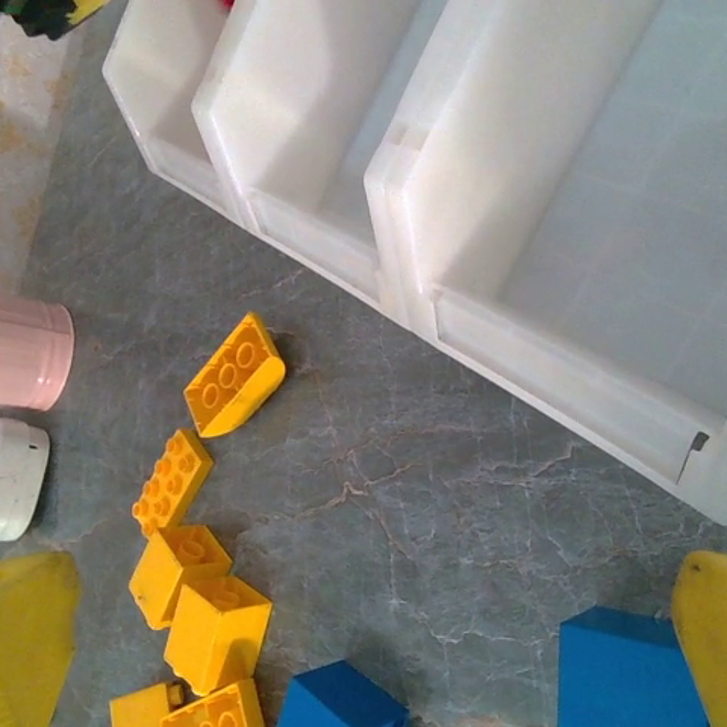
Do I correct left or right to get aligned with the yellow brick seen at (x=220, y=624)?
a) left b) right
a
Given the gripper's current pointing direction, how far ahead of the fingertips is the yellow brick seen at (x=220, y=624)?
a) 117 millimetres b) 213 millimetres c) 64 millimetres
a
